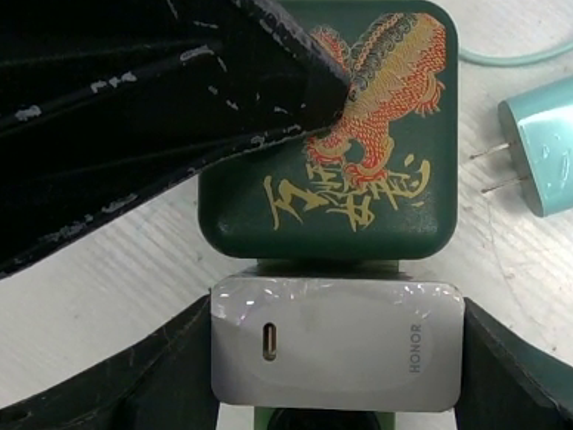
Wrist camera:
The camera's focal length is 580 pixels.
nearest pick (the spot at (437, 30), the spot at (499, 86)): the spot at (437, 30)
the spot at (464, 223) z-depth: 8 inches
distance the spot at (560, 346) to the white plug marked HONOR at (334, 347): 5 inches
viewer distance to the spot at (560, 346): 8 inches
